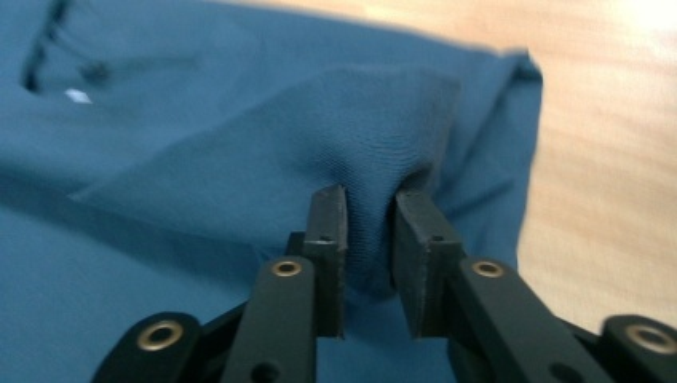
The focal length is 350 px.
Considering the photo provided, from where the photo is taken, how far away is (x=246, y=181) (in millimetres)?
134

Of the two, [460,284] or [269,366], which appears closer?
[269,366]

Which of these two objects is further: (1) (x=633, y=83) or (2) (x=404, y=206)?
(1) (x=633, y=83)

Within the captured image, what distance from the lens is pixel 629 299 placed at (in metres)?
0.134

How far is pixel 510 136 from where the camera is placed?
178mm

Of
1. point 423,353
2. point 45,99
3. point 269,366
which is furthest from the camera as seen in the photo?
point 45,99

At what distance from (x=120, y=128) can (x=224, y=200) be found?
0.112 meters

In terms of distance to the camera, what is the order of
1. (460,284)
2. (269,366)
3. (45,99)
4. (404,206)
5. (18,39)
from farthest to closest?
1. (18,39)
2. (45,99)
3. (404,206)
4. (460,284)
5. (269,366)

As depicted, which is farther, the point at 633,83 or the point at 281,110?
the point at 633,83

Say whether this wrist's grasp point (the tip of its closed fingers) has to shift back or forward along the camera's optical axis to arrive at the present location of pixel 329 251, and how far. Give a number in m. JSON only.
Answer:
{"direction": "back", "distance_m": 0.038}

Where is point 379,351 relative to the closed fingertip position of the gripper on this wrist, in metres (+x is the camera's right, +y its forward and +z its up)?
(0.006, 0.009, -0.050)

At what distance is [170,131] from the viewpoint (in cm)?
19.7

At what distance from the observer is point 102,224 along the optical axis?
178 mm

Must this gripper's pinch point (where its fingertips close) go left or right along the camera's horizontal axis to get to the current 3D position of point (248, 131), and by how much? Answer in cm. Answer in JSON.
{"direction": "left", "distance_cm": 4.4}

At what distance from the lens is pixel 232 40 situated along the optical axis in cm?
22.6

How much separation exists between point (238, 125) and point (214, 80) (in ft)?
0.307

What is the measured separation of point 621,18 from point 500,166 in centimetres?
15.1

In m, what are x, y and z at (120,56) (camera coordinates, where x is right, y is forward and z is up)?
(-0.147, 0.233, 0.091)

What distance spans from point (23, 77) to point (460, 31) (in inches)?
11.41

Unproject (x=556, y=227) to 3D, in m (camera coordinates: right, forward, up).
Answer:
(0.096, 0.152, -0.016)

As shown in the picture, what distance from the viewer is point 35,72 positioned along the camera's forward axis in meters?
0.232

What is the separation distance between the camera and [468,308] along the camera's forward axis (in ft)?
0.206

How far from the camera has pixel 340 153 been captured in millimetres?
110

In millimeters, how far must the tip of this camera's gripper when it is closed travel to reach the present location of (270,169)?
41

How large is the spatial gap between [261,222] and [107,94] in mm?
165

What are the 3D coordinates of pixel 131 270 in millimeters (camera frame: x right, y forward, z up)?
(-100, 168, -39)

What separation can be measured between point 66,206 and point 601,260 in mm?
259
